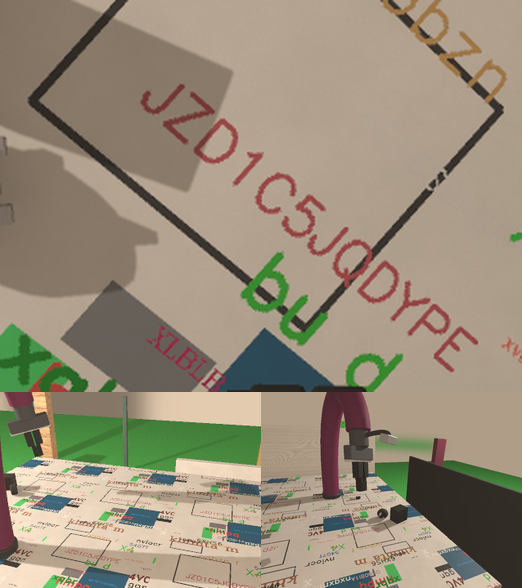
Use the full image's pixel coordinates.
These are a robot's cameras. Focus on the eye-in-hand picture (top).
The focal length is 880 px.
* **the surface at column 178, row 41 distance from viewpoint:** 29.1 cm
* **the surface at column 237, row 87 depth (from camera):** 29.6 cm
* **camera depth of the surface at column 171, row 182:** 30.0 cm
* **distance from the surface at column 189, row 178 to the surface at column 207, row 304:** 4.5 cm
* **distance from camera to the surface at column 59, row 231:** 30.0 cm
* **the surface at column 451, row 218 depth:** 31.3 cm
